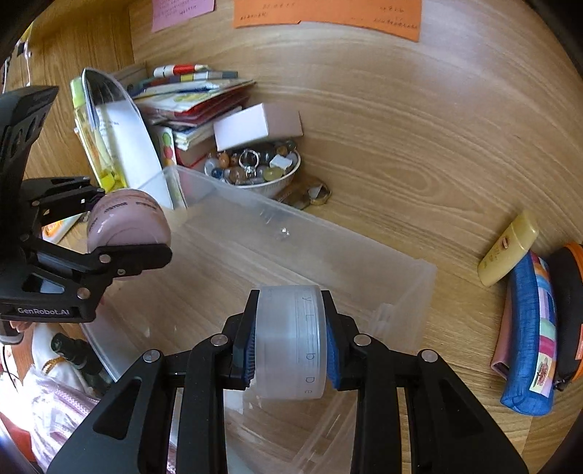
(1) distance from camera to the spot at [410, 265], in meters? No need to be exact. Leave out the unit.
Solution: 0.13
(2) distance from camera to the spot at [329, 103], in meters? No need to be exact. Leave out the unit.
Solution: 0.21
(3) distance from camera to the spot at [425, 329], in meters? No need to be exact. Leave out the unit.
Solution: 0.17
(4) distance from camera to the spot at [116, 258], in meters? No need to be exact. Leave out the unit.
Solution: 0.10
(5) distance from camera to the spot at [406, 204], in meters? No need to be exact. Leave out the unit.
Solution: 0.24
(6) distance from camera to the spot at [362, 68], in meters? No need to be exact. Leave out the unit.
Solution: 0.16
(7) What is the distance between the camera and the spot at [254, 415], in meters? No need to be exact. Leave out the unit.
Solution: 0.13
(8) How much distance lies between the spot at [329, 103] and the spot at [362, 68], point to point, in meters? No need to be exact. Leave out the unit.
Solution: 0.06
